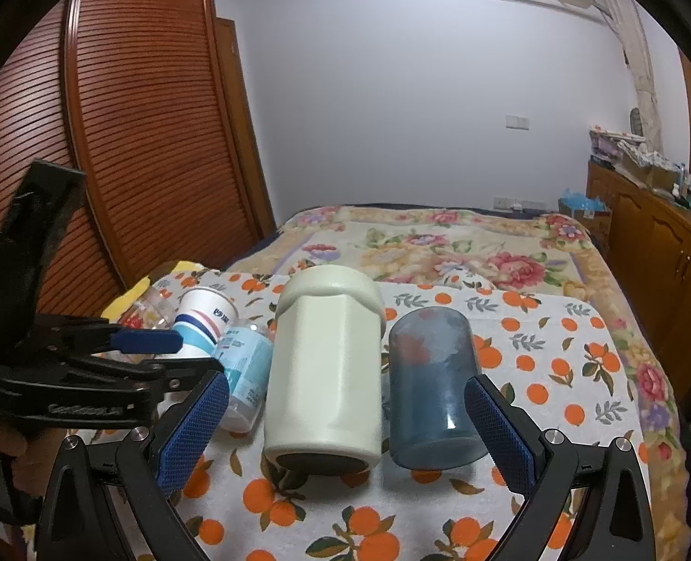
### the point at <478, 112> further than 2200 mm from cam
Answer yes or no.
No.

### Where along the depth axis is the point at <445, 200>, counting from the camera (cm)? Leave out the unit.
197.4

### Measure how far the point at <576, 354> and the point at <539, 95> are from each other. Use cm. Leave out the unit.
203.8

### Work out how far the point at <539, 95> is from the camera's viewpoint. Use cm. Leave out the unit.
129.1

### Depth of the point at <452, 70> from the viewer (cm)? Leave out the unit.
143.0

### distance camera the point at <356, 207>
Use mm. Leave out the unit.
1363

